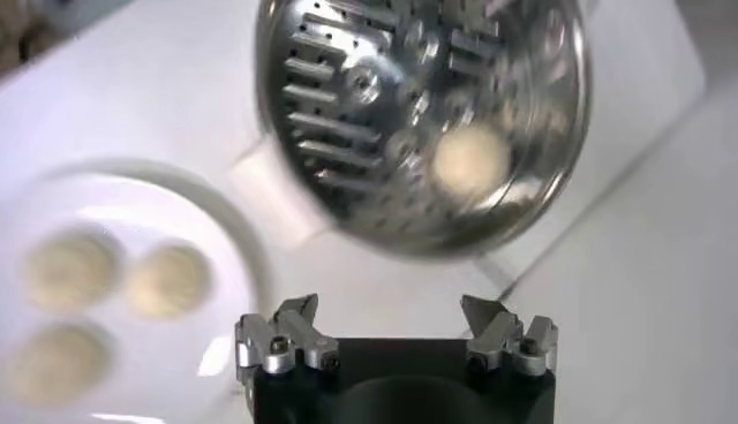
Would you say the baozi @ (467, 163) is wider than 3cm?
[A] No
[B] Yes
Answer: B
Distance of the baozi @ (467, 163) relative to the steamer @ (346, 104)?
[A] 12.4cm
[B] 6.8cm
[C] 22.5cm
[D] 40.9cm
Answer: A
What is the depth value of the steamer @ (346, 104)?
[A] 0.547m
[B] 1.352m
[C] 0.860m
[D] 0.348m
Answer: D
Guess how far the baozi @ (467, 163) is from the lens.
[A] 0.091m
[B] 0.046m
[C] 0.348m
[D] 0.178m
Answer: C
